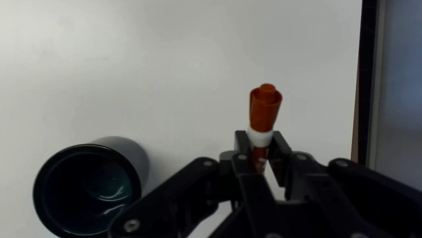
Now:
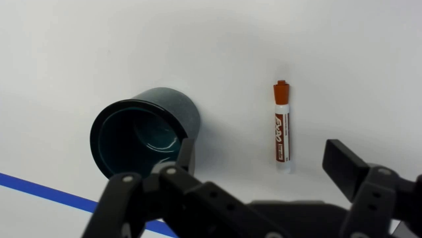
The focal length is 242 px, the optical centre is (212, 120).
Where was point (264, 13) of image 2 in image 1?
[179, 55]
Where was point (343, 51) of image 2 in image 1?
[250, 70]
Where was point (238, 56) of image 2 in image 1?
[168, 93]
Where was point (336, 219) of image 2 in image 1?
on the gripper
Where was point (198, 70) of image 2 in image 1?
[136, 113]
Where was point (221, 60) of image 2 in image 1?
[154, 100]
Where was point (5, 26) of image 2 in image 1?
out of view
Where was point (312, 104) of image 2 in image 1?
[241, 117]
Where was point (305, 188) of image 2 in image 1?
hidden
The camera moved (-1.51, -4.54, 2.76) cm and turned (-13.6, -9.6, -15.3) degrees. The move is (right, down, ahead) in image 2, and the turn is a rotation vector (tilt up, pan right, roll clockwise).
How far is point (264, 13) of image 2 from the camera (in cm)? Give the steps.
Match in image 1: (179, 55)
Lens distortion: small
With the camera's turn undone = (179, 55) rotated by (13.6, 9.6, 15.3) degrees = (246, -13)
Disparity in y = -13 − 13 = -26 px
Pixels from centre = -13 − 120 = -133 px
Depth = (focal length × move down − pixels from centre × move ahead) ÷ disparity = (242 × (-4.54) − (-133) × 2.76) ÷ (-26) = (-1098.68 − (-367.08)) ÷ (-26) = -731.6 ÷ (-26) = 28.1 cm
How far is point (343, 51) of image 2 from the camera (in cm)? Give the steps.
Match in image 1: (250, 70)
Lens distortion: small
With the camera's turn undone = (250, 70) rotated by (13.6, 9.6, 15.3) degrees = (320, 22)
Disparity in y = 22 − 51 = -29 px
Pixels from centre = 22 − 120 = -98 px
Depth = (focal length × move down − pixels from centre × move ahead) ÷ disparity = (242 × (-4.54) − (-98) × 2.76) ÷ (-29) = (-1098.68 − (-270.48)) ÷ (-29) = -828.2 ÷ (-29) = 28.6 cm
